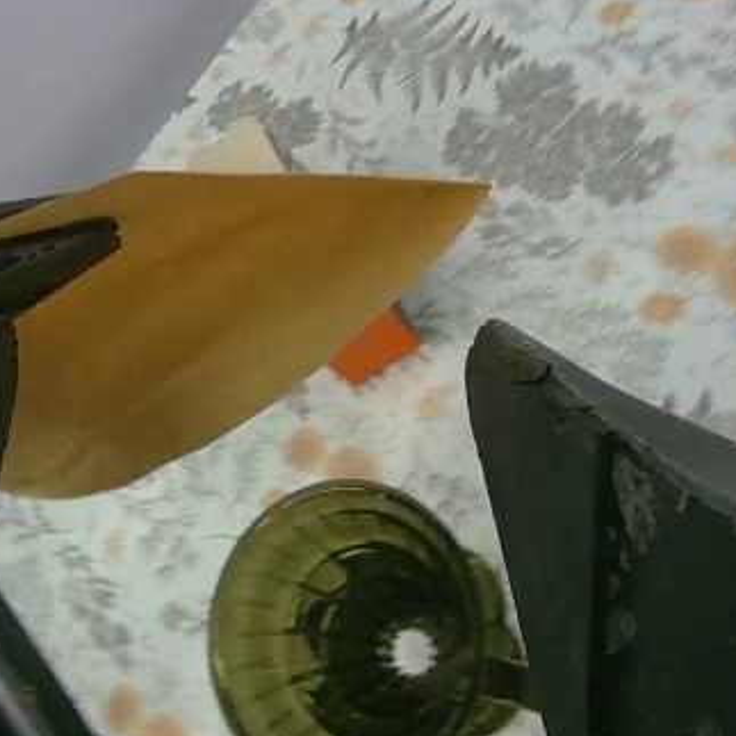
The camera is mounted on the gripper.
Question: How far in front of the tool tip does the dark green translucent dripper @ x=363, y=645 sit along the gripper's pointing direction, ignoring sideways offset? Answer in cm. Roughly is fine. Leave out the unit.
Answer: 2

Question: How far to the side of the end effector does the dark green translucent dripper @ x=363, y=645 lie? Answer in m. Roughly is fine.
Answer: right 0.05

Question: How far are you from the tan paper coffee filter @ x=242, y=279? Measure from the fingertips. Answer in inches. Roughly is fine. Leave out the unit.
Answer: 1

